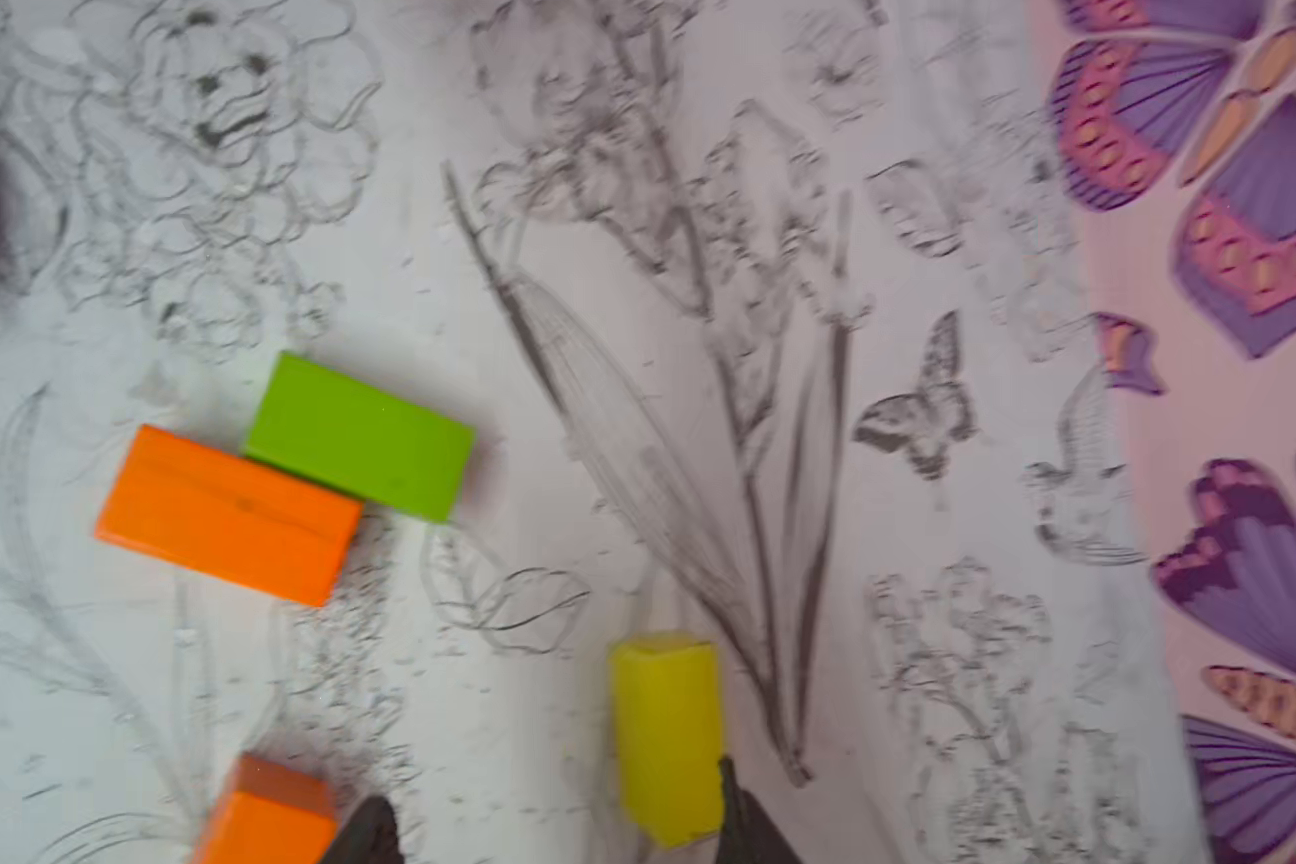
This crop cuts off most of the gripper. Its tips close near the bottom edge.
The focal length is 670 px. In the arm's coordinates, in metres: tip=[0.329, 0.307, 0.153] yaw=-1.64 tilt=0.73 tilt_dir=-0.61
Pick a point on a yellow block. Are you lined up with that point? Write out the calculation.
Yellow block: at (671, 735)
Going straight down, the gripper lands at: (381, 673)
Error right in the picture ≈ 0.093 m
Error up in the picture ≈ -0.020 m
Picture right, in the arm's axes = (cos(yaw), sin(yaw)) = (cos(-1.64), sin(-1.64)) = (-0.069, -0.998)
Picture up, in the arm's axes = (-sin(yaw), cos(yaw)) = (0.998, -0.069)
Move = error right × picture right + error up × picture up = 0.093 × (-0.069, -0.998) + (-0.020) × (0.998, -0.069) = (-0.026, -0.091) m
Goal = tip + move = (0.329, 0.307) + (-0.026, -0.091) = (0.303, 0.216) m
Distance to move = √((-0.026)² + (-0.091)²) = 0.095 m
Lined up (within 0.02 m)? 0.095 ≥ 0.02, so no
